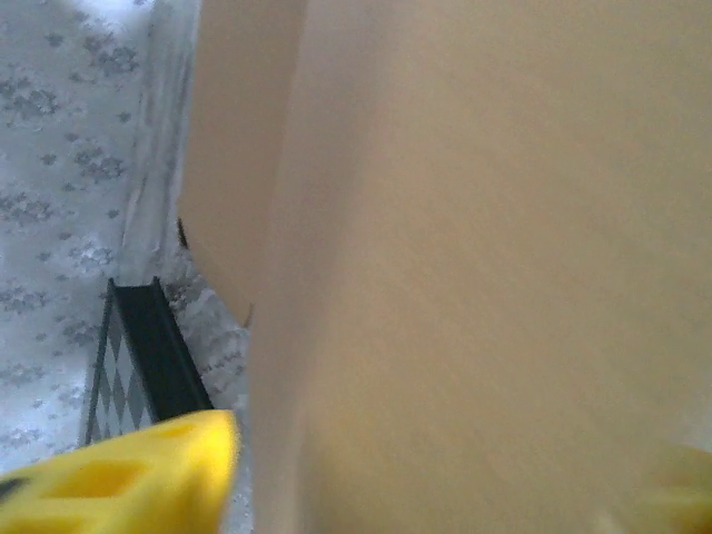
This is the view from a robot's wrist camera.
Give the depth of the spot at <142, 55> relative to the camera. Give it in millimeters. Estimated at 447 mm.
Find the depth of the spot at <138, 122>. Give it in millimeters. Approximately 475 mm.
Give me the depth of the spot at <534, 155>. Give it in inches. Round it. The spot at <534, 155> sits about 5 in away.
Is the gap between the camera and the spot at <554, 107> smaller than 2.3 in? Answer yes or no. no
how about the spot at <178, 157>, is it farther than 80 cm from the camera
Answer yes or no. no
